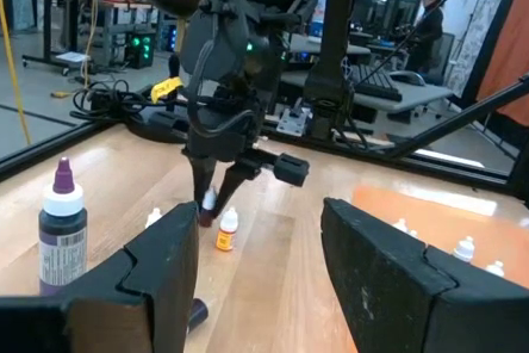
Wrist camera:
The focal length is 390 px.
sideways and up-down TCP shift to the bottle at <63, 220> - left: 124 millimetres, then down: 91 millimetres
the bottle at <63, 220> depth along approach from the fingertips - 144 millimetres
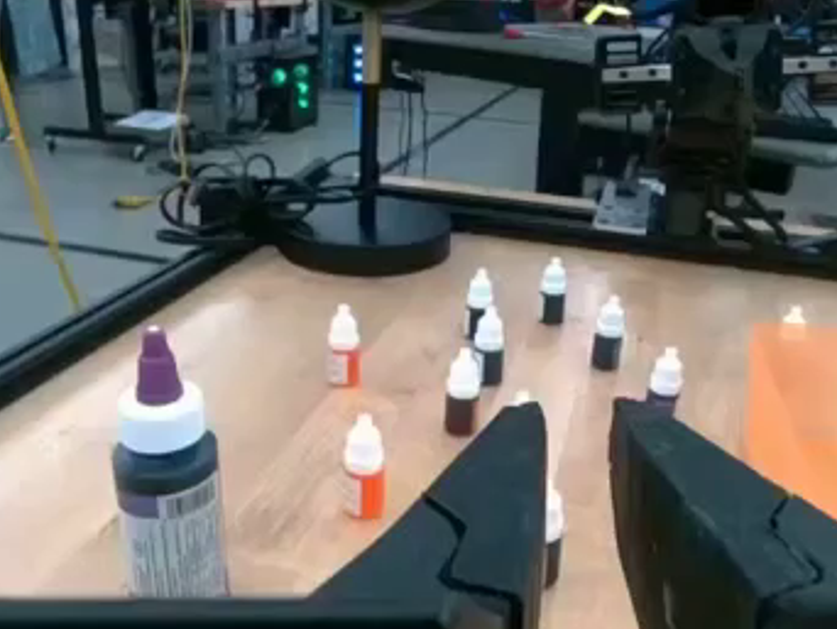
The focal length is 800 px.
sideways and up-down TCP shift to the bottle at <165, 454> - left: 120 millimetres, then down: 87 millimetres
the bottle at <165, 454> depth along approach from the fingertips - 130 millimetres
